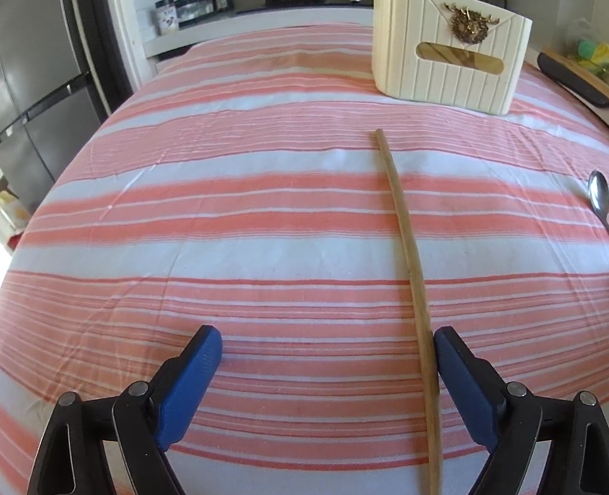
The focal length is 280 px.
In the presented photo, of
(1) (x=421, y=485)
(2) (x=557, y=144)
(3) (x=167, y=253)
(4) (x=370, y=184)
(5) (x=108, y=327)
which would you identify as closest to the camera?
(1) (x=421, y=485)

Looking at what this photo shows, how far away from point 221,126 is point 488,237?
0.23 m

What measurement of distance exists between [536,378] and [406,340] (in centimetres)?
7.0

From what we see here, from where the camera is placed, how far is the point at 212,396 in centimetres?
10.1

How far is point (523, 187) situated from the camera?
0.535ft

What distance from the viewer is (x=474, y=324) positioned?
110 millimetres

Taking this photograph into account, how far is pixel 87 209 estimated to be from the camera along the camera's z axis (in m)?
0.18

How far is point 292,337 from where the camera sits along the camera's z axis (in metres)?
0.12

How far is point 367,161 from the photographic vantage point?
184 mm

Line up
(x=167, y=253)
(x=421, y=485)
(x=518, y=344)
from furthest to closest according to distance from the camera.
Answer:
(x=167, y=253) → (x=518, y=344) → (x=421, y=485)

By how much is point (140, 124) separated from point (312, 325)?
0.968 feet

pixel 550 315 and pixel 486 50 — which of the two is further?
pixel 486 50

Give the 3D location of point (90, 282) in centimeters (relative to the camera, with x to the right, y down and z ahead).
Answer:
(-13.4, 2.1, 13.9)

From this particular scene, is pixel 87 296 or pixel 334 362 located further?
pixel 87 296

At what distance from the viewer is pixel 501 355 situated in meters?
0.10

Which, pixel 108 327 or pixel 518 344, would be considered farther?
pixel 108 327

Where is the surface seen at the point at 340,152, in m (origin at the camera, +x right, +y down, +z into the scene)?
(0.025, -0.067, 0.192)

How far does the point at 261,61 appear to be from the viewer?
351 millimetres

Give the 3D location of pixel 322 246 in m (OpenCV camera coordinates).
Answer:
(0.009, -0.001, 0.144)

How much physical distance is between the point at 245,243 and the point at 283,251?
0.02 meters

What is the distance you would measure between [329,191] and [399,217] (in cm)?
4.4

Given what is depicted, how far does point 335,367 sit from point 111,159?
274mm

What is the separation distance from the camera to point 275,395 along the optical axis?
0.10m
